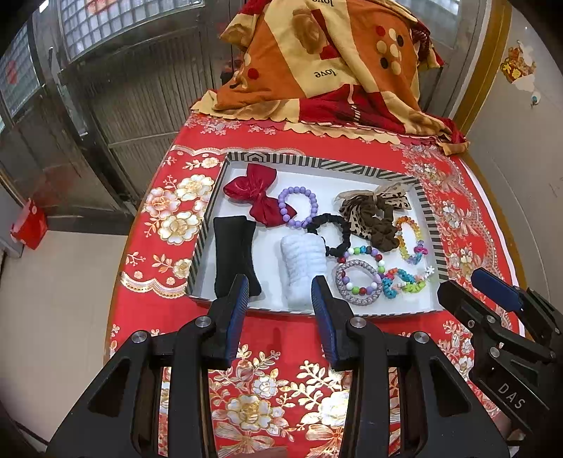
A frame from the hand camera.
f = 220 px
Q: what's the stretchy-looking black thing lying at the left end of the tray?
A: it looks like a black sock.
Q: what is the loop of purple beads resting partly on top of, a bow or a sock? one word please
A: bow
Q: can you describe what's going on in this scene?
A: a table with a flowery cover holds a shallow tray of small accessories, including beaded bracelets, socks and hair ties. a patterned orange and red cloth is bunched up behind it, and dark gripper parts reach in from the bottom and right. there are metal-framed panels and a pale floor in the background.
Q: Need depth of the striped-rim white tray at (314, 163) from the camera. Round it.
A: 33 centimetres
